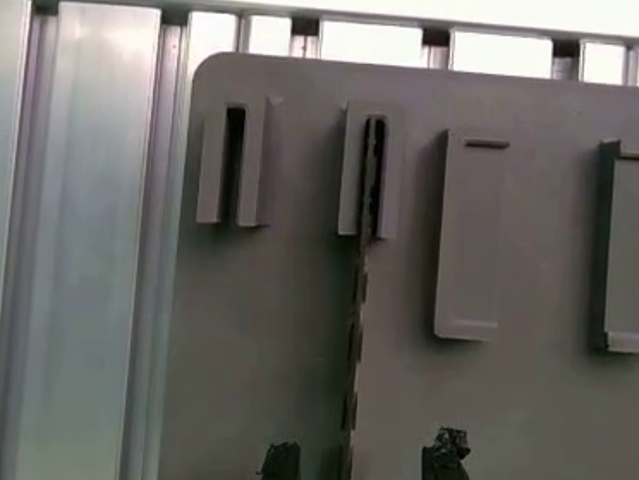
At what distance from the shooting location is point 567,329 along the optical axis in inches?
7.82

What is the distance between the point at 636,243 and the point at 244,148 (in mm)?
110

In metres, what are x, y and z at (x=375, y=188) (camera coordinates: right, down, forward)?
(0.014, -0.013, 0.175)

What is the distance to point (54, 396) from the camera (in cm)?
20.4

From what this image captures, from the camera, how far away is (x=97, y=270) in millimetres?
202

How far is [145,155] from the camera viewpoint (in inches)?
7.89

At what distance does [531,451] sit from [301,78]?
0.13 m

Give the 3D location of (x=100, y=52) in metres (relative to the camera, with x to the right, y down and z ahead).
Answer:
(-0.066, -0.056, 0.199)

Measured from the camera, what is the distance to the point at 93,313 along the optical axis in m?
0.20

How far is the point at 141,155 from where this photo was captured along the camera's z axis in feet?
0.66

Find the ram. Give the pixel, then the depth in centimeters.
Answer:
(370, 209), 17.5 centimeters

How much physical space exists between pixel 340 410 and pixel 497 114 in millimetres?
96

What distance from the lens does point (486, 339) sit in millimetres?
187

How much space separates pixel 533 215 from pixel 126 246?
119 mm

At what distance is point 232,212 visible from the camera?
0.18 meters
